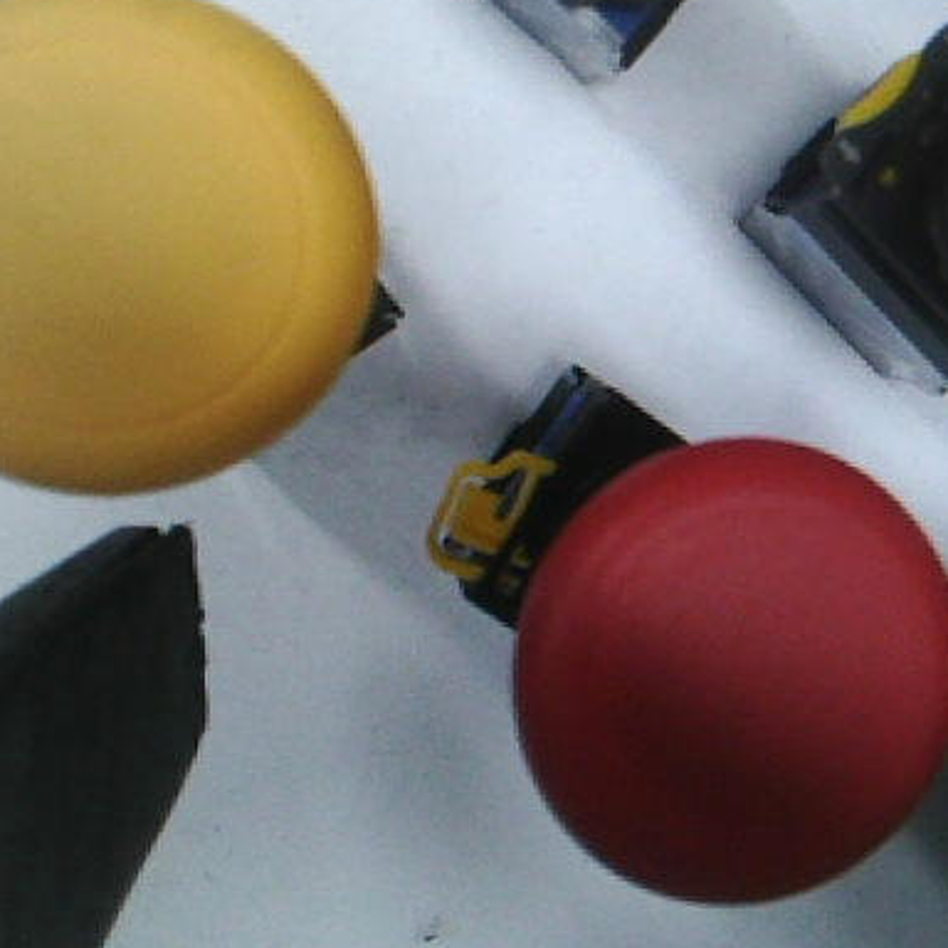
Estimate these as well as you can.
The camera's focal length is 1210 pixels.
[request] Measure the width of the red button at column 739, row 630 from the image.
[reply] 3.7 cm
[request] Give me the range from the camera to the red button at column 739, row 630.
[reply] 9.8 cm
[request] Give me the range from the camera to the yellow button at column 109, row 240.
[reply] 8.8 cm
